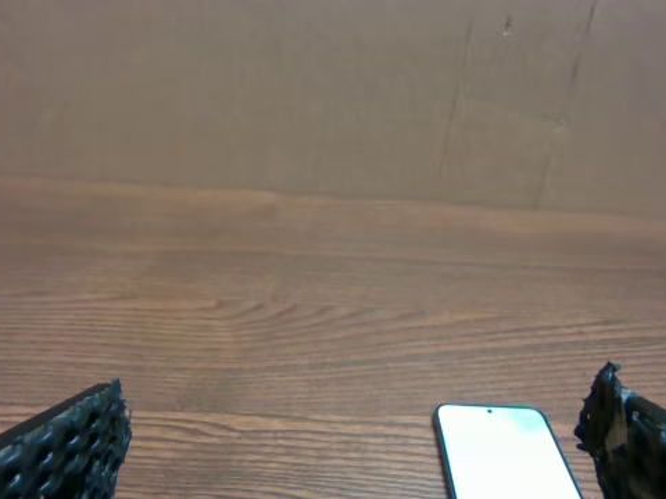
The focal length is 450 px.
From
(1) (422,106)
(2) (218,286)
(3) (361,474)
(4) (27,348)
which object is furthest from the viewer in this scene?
(1) (422,106)

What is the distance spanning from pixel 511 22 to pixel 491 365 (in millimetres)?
408

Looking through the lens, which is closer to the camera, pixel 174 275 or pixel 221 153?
pixel 174 275

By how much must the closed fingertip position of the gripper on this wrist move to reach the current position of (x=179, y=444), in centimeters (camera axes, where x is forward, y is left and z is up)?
(18.0, 9.4, -8.5)

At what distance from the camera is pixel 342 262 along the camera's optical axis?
1.545 feet

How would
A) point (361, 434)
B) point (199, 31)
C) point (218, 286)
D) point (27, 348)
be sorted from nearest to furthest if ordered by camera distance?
1. point (361, 434)
2. point (27, 348)
3. point (218, 286)
4. point (199, 31)

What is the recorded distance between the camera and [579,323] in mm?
406

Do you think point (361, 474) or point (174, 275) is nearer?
point (361, 474)

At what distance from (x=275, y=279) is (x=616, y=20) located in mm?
502

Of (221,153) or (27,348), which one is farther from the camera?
(221,153)

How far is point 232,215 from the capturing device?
0.548m

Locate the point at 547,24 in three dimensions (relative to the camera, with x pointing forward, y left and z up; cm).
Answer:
(52.6, -25.4, 26.8)

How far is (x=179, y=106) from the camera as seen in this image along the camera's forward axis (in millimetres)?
569

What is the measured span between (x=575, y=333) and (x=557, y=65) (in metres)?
0.344

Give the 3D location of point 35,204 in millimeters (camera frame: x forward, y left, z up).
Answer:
(540, 354, 54)

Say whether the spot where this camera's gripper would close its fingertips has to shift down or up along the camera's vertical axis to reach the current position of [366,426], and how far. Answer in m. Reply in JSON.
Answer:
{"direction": "down", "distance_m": 0.082}

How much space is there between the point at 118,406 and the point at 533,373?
0.333 m

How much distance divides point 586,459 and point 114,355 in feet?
1.094

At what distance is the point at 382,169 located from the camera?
608 millimetres

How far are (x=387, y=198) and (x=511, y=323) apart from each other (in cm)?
27.4

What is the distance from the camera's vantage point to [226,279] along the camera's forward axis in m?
0.432

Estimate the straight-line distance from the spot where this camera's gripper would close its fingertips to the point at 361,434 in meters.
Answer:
0.213

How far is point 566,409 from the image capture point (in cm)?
31.7

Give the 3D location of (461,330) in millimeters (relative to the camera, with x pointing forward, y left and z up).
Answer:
(387, -111, -70)

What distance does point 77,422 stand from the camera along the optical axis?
7.4cm

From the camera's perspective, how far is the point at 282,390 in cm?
31.7

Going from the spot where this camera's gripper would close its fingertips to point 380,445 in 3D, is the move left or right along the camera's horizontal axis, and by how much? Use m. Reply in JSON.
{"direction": "right", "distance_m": 0.029}
